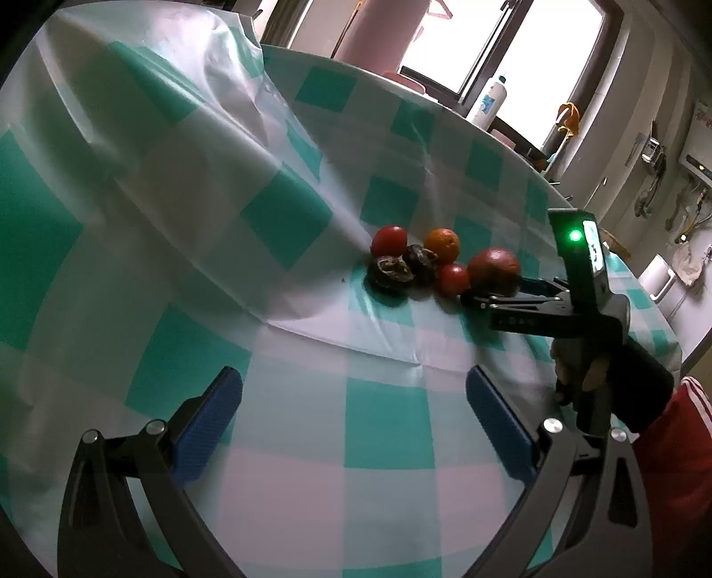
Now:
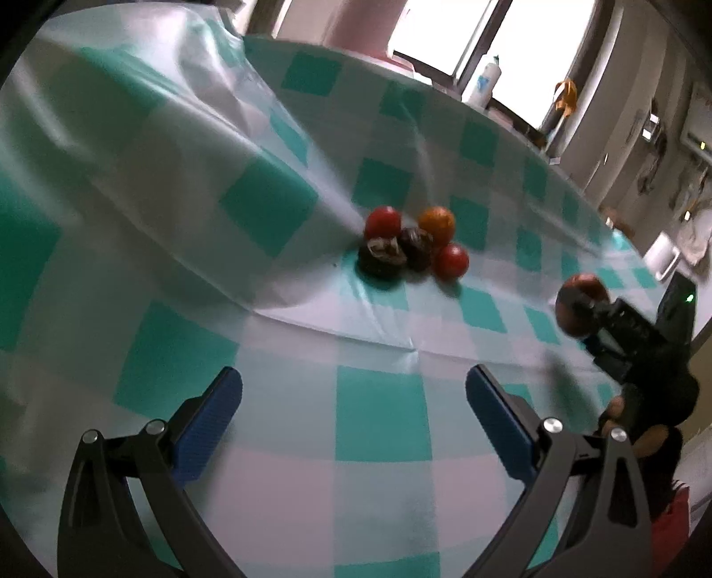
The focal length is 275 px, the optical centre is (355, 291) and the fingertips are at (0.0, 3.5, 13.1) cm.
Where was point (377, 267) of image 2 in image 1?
[385, 284]
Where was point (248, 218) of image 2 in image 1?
[266, 230]
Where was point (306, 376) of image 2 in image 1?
[316, 385]
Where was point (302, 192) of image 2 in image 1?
[316, 207]
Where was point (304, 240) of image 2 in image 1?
[317, 254]
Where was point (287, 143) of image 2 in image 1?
[302, 157]
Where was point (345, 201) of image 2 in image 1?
[354, 218]
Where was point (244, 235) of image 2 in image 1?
[262, 246]
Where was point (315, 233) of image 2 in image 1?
[326, 248]
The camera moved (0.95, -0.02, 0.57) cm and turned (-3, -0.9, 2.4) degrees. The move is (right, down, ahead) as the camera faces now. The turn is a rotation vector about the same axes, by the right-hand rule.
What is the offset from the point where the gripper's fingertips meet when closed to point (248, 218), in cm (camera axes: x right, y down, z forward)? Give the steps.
Same point in image 1: (266, 230)
Lens distortion: too large to triangulate
Depth by eye ≈ 14.0 cm
Right of the camera ≈ -5.9 cm
Down from the camera ≈ -4.0 cm
From the fingertips = (right, down, depth) - fingertips = (-5.9, -4.0, 14.0) - (0.0, 3.5, 13.1) = (-5.9, -7.5, 0.9) cm
Between the fingers? no
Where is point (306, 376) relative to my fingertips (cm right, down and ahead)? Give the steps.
Same point in image 1: (316, 385)
Lens distortion: small
Without the rotation = (316, 385) rotated by (3, 0.9, -2.4) degrees = (325, 370)
Shift in x = 325 - 306 = 19 px
Pixels from centre = 325 - 355 = -30 px
Depth = (focal length · move right - pixels from centre · move ahead) / shift = (275 · 0.95 - (-30) · 0.57) / 19 = (261.25 - (-17.1)) / 19 = 278.35 / 19 = 14.7 cm
Right of the camera ≈ -2.7 cm
Down from the camera ≈ 4.7 cm
From the fingertips = (right, down, depth) - fingertips = (-2.7, 4.7, 14.7) - (0.0, 3.5, 13.1) = (-2.7, 1.2, 1.6) cm
Between the fingers? maybe
